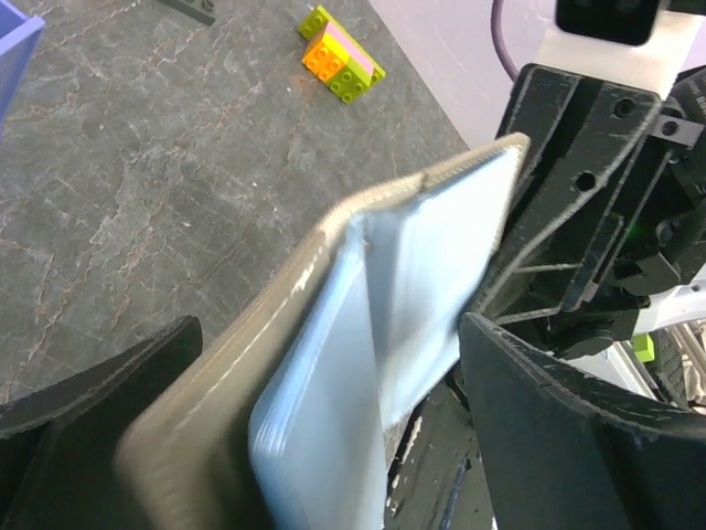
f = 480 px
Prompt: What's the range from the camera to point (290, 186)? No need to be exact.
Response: around 380 millimeters

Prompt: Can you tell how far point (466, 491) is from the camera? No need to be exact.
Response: around 393 millimeters

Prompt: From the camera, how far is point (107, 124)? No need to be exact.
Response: around 282 millimeters

